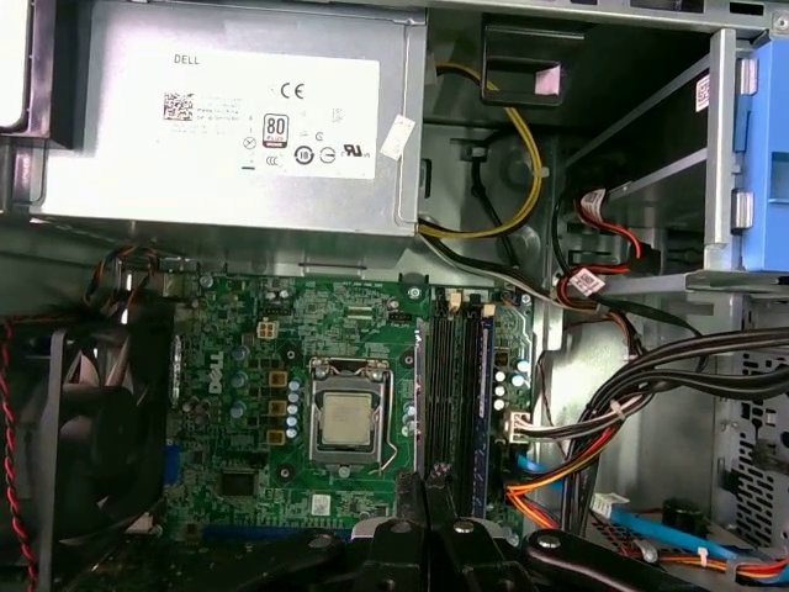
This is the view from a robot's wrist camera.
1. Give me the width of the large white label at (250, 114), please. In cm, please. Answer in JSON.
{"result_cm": 4.2}
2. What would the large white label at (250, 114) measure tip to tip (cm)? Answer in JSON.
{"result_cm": 7.5}
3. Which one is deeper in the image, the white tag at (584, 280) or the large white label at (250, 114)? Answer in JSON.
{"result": "white tag"}
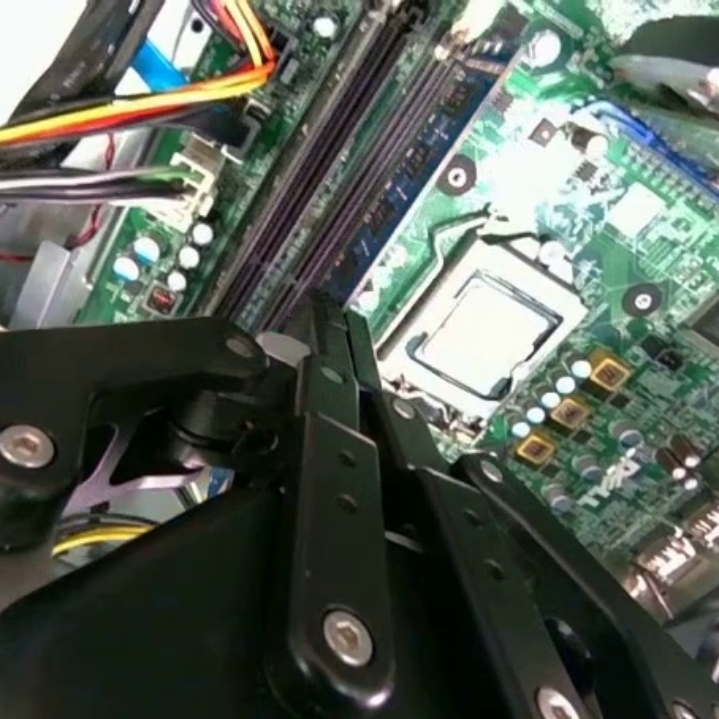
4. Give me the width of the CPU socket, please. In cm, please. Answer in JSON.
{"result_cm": 5.5}
